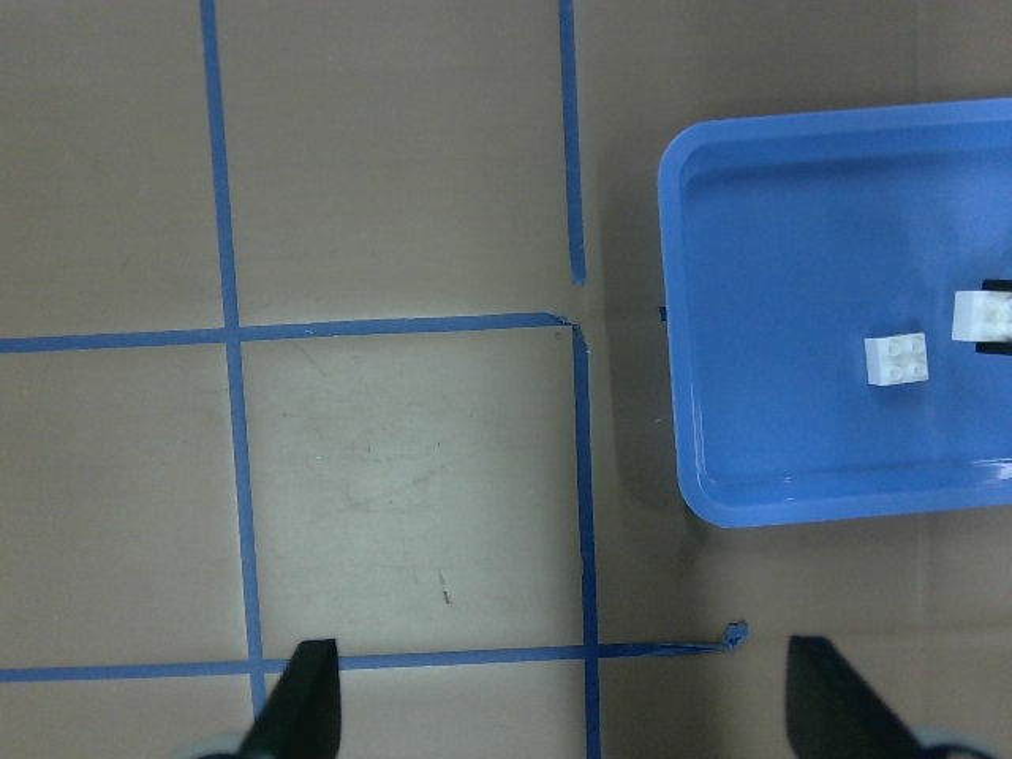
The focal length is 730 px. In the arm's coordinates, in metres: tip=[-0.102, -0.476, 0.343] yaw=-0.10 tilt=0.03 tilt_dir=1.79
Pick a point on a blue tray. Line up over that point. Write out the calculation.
Blue tray: pixel (824, 233)
Going straight down, the gripper lands at: (533, 425)
Gap right in the image ≈ 0.199 m
Gap up in the image ≈ 0.131 m
Image right, in the arm's axes = (cos(yaw), sin(yaw)) = (cos(-0.10), sin(-0.10)) = (0.995, -0.100)
Image up, in the arm's axes = (-sin(yaw), cos(yaw)) = (0.100, 0.995)
Move = gap right × image right + gap up × image up = 0.199 × (0.995, -0.100) + 0.131 × (0.100, 0.995) = (0.211, 0.110) m
New position = tip + move = (-0.102, -0.476) + (0.211, 0.110) = (0.109, -0.366) m
Distance to move = √(0.211² + 0.110²) = 0.238 m
Lined up already (within 0.02 m)? 0.238 ≥ 0.02, so no
